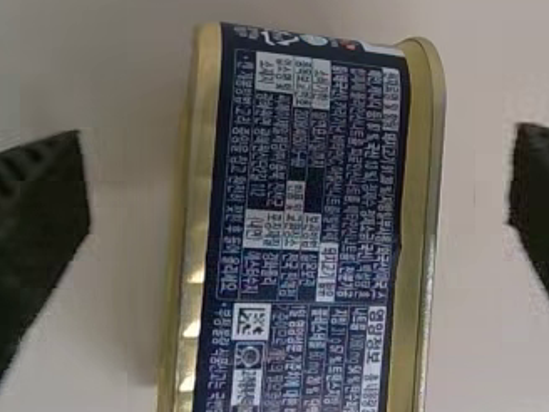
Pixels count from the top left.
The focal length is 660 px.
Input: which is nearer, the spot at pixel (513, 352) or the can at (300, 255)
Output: The can at (300, 255)
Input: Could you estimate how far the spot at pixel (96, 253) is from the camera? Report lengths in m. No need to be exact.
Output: Approximately 0.17 m
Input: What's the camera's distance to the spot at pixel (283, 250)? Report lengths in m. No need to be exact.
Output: Approximately 0.13 m
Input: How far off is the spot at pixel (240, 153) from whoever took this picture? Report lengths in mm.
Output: Approximately 125 mm
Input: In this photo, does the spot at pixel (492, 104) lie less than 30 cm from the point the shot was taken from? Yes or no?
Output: Yes
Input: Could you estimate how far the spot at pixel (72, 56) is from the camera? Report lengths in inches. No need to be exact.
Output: Approximately 7 in
